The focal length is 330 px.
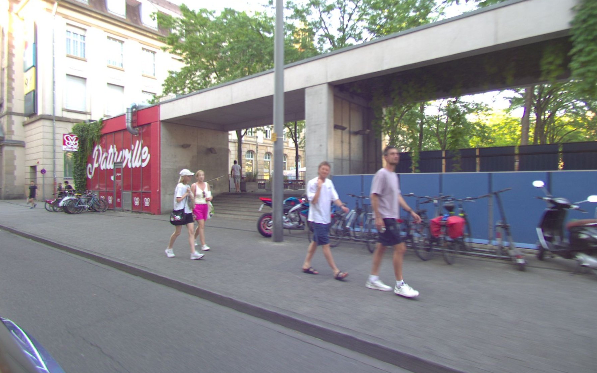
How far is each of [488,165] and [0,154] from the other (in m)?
40.2

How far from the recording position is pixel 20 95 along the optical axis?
31788 millimetres

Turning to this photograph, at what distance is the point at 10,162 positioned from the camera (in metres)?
31.2

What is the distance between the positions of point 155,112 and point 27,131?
81.4 feet

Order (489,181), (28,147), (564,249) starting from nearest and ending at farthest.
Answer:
(564,249), (489,181), (28,147)

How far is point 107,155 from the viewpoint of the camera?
18.8 metres

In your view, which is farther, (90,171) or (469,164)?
(90,171)

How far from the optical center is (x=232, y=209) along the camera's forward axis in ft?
47.3

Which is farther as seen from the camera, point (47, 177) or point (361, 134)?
point (47, 177)

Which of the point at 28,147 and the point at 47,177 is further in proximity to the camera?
the point at 28,147

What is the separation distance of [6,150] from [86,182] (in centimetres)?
1760

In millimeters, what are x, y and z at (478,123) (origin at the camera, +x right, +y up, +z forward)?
(18421, 6222, 34128)

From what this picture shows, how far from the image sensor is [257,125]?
16358 millimetres

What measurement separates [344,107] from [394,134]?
75.0 inches

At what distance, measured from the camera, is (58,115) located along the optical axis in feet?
96.5

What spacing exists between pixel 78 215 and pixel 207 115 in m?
8.23

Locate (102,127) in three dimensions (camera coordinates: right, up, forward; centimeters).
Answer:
(-1116, 326, 1897)

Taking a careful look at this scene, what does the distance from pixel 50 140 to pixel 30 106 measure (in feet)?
12.5

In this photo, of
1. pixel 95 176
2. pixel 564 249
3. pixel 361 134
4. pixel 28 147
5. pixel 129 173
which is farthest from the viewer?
pixel 28 147

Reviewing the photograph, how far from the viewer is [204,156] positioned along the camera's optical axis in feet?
56.1

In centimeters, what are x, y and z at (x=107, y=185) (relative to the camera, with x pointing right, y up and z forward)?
(-1068, 5, 1874)

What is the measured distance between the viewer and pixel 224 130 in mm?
17915

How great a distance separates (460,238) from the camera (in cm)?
635
